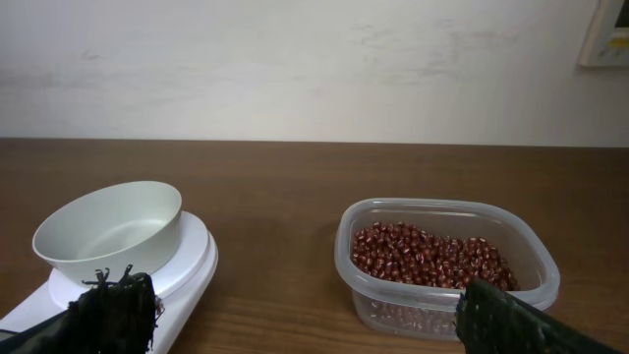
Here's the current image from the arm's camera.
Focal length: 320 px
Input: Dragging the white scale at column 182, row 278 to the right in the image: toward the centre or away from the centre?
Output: Toward the centre
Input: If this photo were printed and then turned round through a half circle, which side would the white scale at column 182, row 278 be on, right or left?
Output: Right
